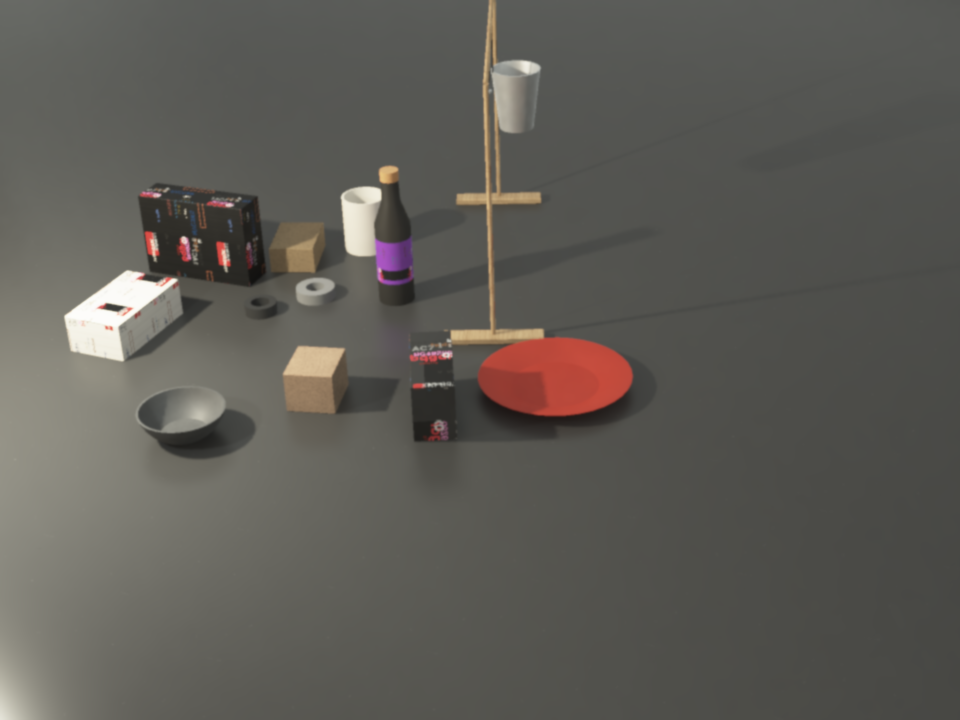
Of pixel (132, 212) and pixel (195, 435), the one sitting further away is pixel (132, 212).
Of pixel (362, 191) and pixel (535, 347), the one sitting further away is pixel (362, 191).
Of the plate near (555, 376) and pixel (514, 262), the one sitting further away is pixel (514, 262).
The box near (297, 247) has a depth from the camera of 2.6 m.
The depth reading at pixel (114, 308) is 2.4 m.
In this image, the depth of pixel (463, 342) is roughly 2.4 m.
